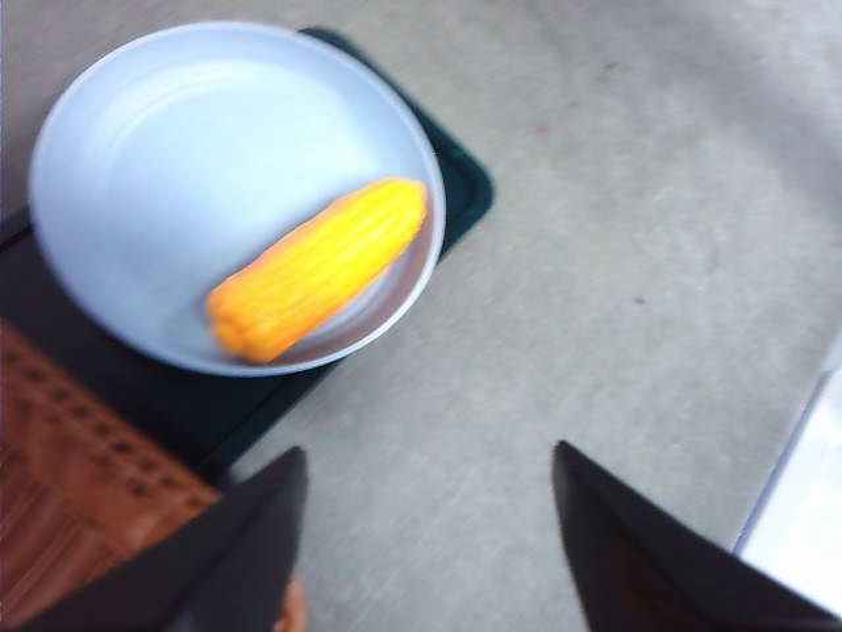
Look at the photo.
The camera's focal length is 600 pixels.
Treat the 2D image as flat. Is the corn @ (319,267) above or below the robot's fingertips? above
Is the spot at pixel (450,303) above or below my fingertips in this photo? above
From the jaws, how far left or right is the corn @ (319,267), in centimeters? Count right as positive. -5.6
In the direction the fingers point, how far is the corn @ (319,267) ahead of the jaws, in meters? 0.177
